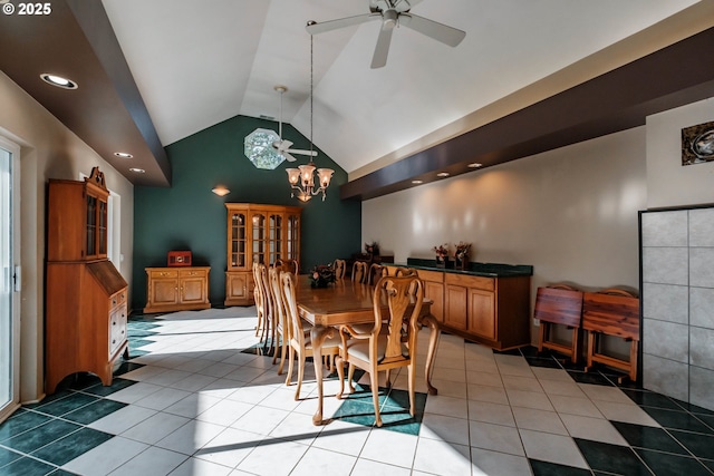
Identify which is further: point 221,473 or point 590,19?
point 590,19

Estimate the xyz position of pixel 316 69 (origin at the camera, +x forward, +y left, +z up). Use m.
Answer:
(5.14, 0.62, 2.55)

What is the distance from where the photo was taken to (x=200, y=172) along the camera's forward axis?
275 inches

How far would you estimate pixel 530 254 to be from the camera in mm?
4293

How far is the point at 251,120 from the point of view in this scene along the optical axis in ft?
24.1

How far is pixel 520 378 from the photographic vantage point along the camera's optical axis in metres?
3.23

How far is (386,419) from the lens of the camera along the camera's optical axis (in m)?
2.45

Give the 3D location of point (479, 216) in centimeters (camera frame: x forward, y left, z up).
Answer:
(501, -180, 31)

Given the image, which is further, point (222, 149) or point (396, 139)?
point (222, 149)

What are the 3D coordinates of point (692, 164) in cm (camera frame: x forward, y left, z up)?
(270, -266, 58)

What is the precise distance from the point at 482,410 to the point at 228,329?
375cm

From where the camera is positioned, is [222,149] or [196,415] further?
[222,149]

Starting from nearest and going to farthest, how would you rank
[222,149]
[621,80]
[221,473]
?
[221,473] → [621,80] → [222,149]

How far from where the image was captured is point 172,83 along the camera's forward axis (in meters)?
4.16

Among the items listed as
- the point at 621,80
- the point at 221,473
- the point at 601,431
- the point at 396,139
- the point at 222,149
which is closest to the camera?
the point at 221,473

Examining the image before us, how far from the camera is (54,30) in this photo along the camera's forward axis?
1.81 m

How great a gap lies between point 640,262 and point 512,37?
2.37 meters

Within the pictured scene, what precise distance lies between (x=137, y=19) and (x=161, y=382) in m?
3.09

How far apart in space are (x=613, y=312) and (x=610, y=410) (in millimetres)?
1042

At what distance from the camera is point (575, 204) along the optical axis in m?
3.79

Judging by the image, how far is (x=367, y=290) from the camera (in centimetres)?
361

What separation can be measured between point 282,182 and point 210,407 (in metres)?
5.64

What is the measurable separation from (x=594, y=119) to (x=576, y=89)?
1.06ft
